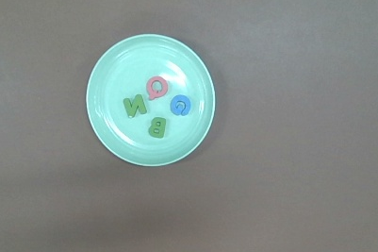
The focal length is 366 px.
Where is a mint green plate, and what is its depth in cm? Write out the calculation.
Location: (109, 129)
Edge pixels: (150, 34), (150, 166)
Apparent size = 166 - 34 = 132 px
Real size ≈ 20.1 cm
Depth = focal length · real size / apparent size = 366 · 20.1 / 132 = 55.7 cm
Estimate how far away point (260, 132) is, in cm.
58.1
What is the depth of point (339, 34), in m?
0.541
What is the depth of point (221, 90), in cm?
57.1
